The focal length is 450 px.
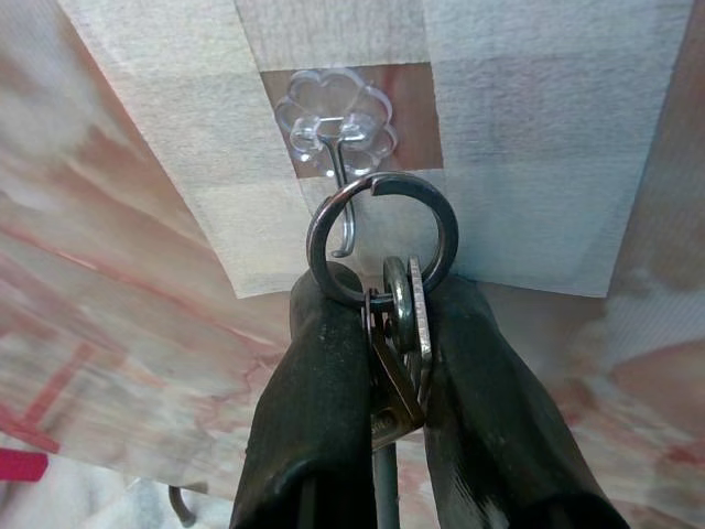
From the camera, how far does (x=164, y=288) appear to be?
144 millimetres

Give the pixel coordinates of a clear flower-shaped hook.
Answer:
(336,123)

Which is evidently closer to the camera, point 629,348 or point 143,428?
point 629,348

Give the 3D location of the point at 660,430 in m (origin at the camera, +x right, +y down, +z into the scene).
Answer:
(0.096, 0.053, 0.141)

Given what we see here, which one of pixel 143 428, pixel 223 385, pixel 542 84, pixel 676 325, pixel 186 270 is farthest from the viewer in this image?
pixel 143 428

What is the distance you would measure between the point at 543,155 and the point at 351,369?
4.6 cm

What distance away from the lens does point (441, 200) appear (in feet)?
0.269

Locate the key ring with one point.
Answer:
(382, 236)

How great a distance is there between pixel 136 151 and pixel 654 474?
0.208 m

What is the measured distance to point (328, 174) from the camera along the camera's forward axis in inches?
3.37

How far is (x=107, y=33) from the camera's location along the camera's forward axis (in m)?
0.073

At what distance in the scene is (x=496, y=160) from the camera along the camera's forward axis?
7.5 centimetres

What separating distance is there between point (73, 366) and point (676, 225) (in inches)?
11.69

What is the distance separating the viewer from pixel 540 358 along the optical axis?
0.122 m

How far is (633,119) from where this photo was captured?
0.209ft

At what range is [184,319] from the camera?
0.160m

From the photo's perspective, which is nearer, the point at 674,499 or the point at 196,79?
the point at 196,79

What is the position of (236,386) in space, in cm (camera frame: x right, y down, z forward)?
(-5.7, 5.8, 21.0)

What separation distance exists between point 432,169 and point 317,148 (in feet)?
0.069
